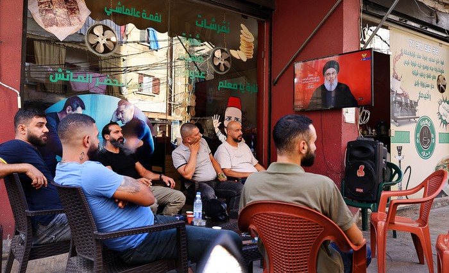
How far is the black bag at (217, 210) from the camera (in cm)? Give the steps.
Edge pixels: (203, 209), (226, 209)
True span ~ 21.3 cm
Span in the image = 226 - 203 = 23 px
Focal length ~ 360 px
Depth = focal length * true span / span in the image = 360 * 21.3 / 23 = 333.4 cm
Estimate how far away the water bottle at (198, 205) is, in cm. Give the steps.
Edge pixels: (198, 191), (197, 219)
True span ~ 24.7 cm
Span in the image = sqrt((198 - 197)**2 + (219 - 191)**2) = 28 px
Depth = focal length * true span / span in the image = 360 * 24.7 / 28 = 317.6 cm
